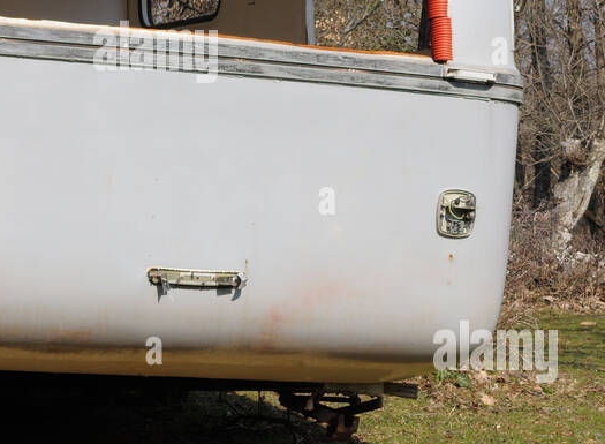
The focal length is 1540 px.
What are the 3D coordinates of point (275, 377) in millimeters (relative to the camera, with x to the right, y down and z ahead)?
(-108, 612, 6159)

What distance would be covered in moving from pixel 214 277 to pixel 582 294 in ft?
34.0

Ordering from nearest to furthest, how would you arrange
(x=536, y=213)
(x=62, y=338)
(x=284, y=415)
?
(x=62, y=338)
(x=284, y=415)
(x=536, y=213)

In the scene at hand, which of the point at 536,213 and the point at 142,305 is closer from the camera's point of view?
the point at 142,305

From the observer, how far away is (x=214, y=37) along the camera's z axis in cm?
562

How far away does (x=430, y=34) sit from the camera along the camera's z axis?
625cm

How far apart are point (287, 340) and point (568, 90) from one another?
18.4 meters

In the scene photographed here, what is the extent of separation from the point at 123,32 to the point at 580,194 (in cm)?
1243

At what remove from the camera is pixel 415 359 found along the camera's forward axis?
6.21m

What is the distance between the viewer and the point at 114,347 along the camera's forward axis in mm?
5561

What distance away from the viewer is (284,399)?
23.4 feet

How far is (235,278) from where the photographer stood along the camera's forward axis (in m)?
5.65

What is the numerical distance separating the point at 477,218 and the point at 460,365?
64cm

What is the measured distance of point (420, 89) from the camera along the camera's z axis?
19.8 ft

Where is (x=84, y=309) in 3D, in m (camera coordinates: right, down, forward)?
(-0.76, 0.31, 5.40)

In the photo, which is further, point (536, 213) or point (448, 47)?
point (536, 213)

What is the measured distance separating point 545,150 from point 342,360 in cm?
2014

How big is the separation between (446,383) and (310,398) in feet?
7.76

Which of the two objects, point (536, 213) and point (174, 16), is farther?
point (536, 213)

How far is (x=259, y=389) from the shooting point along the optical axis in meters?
6.81

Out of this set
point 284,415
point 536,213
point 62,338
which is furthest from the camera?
point 536,213

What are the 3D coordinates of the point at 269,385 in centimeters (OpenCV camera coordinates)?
(-15, 71, 682)

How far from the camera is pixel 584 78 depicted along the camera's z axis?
24.4 metres
